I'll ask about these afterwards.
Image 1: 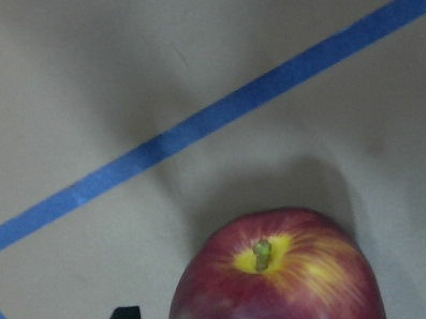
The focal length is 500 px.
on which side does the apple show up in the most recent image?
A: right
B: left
A: right
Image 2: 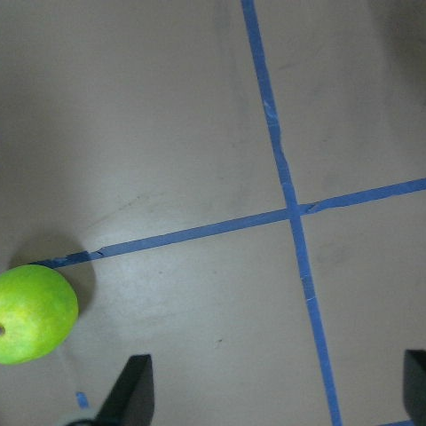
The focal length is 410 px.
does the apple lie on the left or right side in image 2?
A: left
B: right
A: left
